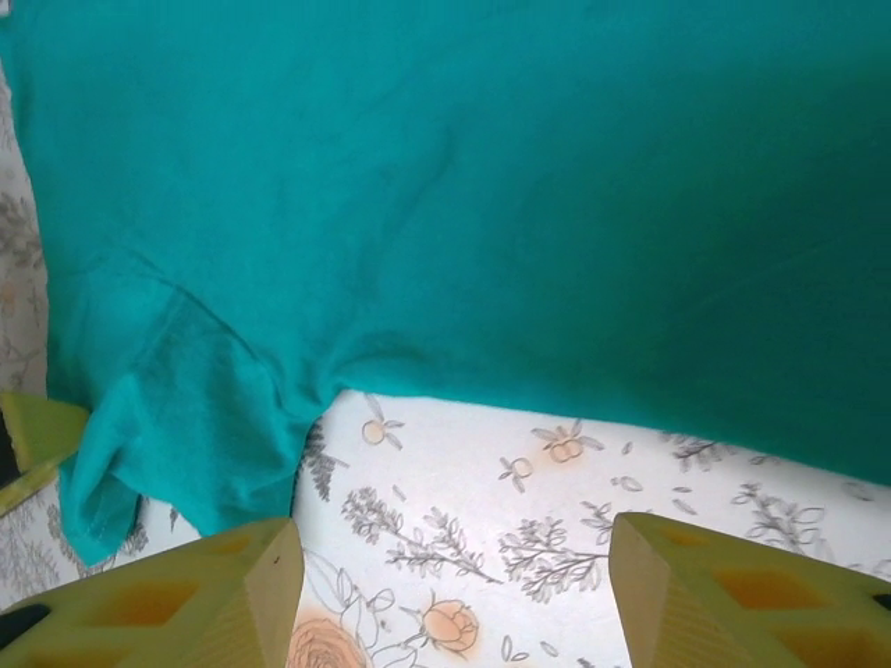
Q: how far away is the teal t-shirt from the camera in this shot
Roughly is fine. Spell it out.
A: Fourteen centimetres.
